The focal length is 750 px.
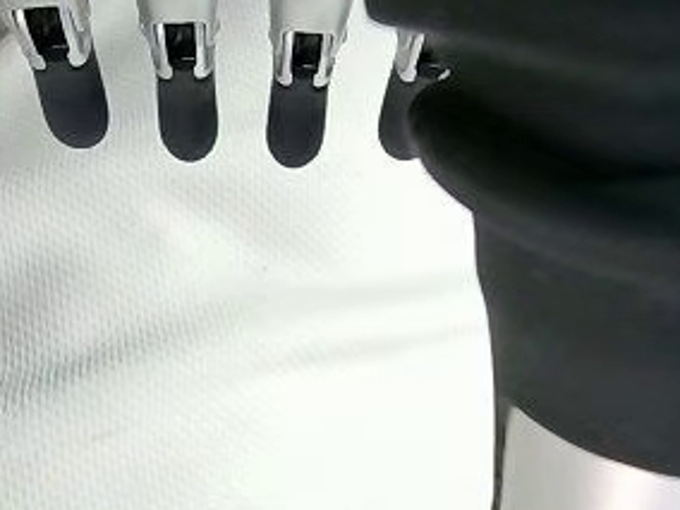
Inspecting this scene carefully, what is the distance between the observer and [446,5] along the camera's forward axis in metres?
0.058

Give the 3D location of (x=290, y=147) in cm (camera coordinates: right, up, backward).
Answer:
(-1.1, 2.6, -19.0)

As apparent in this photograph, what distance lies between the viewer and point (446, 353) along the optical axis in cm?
37.0

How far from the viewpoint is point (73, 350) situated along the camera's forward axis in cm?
26.4

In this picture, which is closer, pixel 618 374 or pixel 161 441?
pixel 618 374

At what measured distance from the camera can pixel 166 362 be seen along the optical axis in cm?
27.4

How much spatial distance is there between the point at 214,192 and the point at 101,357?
0.265 ft

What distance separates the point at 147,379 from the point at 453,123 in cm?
22.6

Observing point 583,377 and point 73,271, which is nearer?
point 583,377

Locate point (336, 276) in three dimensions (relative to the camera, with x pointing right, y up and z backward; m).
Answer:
(0.000, -0.011, -0.322)

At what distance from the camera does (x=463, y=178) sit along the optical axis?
0.208 ft

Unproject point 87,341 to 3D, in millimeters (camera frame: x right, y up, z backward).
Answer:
(-91, -33, -267)

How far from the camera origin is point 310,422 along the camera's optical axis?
309mm

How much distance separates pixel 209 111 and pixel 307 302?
141 mm

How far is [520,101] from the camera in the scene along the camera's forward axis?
2.31 inches

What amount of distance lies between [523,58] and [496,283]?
0.78 inches

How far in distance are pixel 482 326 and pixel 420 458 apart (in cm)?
7.5

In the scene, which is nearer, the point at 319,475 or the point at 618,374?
the point at 618,374

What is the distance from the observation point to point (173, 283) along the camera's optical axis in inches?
11.23

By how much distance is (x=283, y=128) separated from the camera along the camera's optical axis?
0.609 ft

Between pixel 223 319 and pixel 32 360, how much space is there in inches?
2.90
